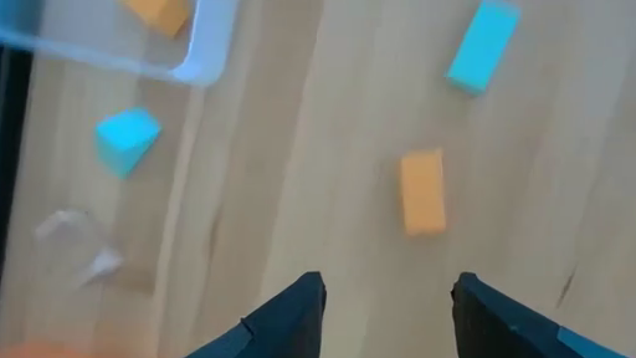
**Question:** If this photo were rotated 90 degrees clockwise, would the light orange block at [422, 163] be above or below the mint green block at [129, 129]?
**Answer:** below

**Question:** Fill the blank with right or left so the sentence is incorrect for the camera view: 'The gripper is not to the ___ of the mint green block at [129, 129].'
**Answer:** right

